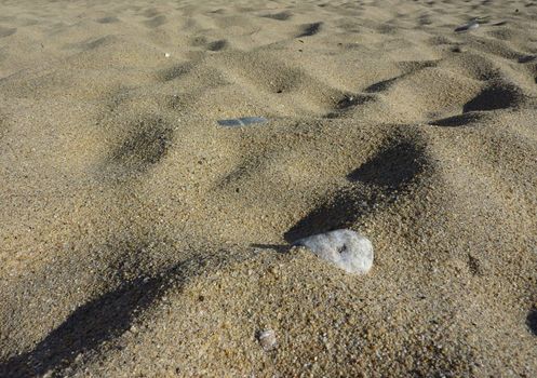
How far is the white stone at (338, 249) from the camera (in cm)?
24.9
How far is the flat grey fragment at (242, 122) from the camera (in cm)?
40.0
